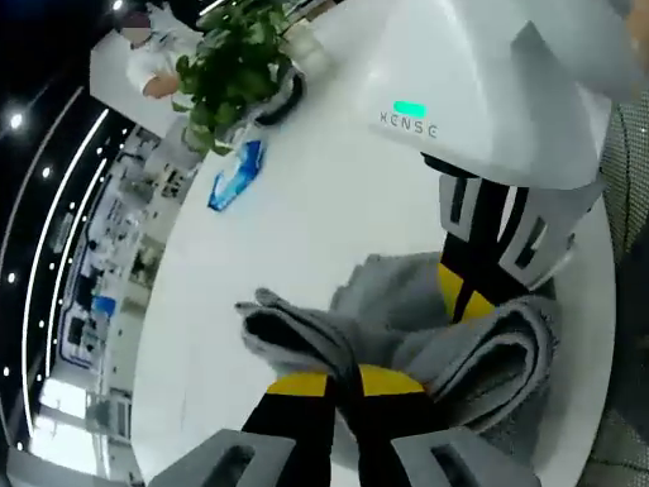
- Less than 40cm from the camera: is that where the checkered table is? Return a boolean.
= Can't see any checkered table.
